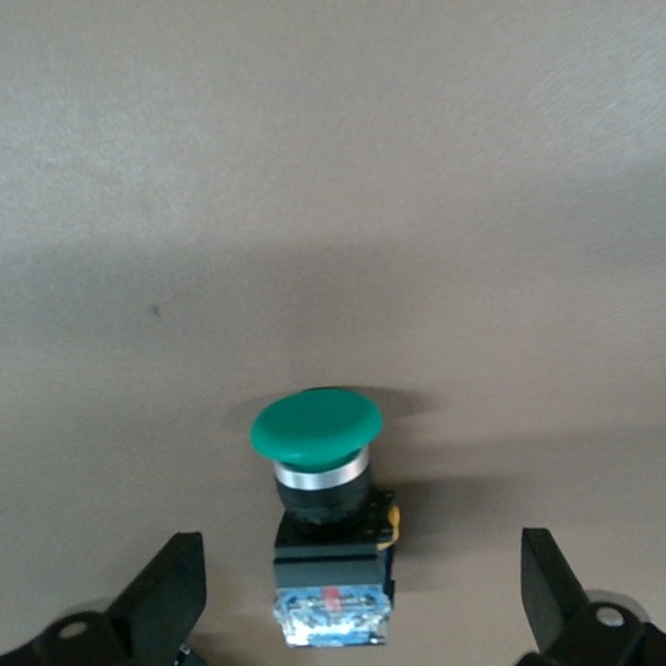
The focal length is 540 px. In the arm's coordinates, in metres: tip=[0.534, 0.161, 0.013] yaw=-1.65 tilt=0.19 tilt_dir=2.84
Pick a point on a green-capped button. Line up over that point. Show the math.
Green-capped button: pixel (321, 521)
Going straight down, the gripper lands at: (366, 542)
Offset right in the image ≈ -0.013 m
Offset up in the image ≈ 0.009 m
Image right, in the arm's axes = (cos(yaw), sin(yaw)) = (cos(-1.65), sin(-1.65)) = (-0.079, -0.997)
Image up, in the arm's axes = (-sin(yaw), cos(yaw)) = (0.997, -0.079)
Move = offset right · image right + offset up · image up = -0.013 · (-0.079, -0.997) + 0.009 · (0.997, -0.079) = (0.010, 0.012) m
Target = tip + move = (0.534, 0.161) + (0.010, 0.012) = (0.544, 0.173) m
Length of the move = √(0.010² + 0.012²) = 0.016 m
Lined up to begin with (within 0.02 m)? 0.016 < 0.02, so yes
